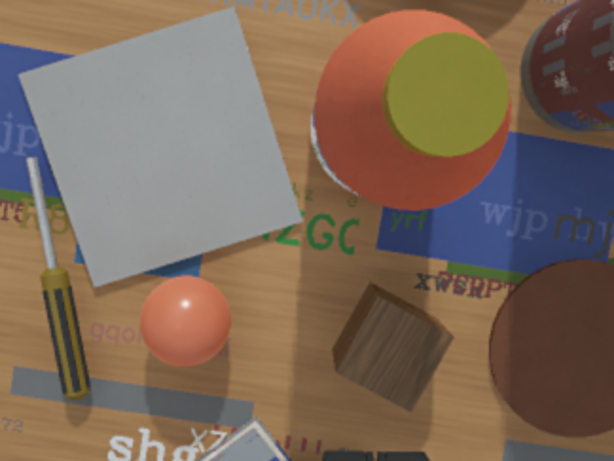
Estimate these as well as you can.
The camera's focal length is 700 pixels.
What's the camera depth reading for the screwdriver at (59,304) (inches)? Digits only.
=> 13
Which is the more distant of the spot at (613,105) and the tile at (162,147)?
=> tile at (162,147)
What's the camera's distance to the block at (391,348) (inches)? Digits only.
=> 12
How long would a straight line from the ball at (184,321) to the bottle at (419,103) be (inches)? Digits only.
=> 7
distance from camera to the bottle at (419,103) (inches)? Digits only.
=> 7
The spot at (476,236) is how far from the camera (inches)? Digits only.
=> 14
Range to the coaster at (578,348) (inches)? Digits only.
=> 14
